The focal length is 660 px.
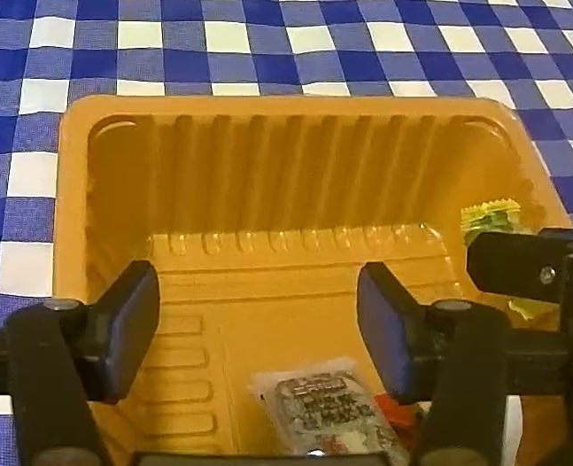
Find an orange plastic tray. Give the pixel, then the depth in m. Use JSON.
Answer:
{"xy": [278, 107], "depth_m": 0.283}

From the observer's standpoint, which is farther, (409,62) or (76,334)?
(409,62)

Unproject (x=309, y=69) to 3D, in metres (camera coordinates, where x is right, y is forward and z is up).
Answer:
(0.014, 0.398, 0.100)

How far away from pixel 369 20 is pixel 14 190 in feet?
0.85

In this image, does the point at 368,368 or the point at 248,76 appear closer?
the point at 368,368

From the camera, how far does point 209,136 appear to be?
279 mm

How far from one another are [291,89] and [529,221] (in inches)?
6.61

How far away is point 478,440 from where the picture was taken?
69mm

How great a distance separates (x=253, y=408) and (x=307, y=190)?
105mm

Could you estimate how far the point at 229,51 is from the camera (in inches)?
15.58

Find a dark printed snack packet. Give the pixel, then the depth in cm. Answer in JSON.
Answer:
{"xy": [330, 409], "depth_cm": 23.8}

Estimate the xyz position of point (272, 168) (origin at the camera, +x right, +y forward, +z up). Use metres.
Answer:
(-0.006, 0.299, 0.029)

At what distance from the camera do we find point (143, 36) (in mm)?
390

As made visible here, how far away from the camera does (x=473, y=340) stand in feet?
0.30

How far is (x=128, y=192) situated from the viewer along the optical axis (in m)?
0.28

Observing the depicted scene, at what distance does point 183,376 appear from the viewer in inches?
10.79

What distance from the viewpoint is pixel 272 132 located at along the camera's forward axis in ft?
0.94

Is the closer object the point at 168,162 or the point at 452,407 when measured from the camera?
the point at 452,407

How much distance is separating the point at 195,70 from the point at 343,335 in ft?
0.60
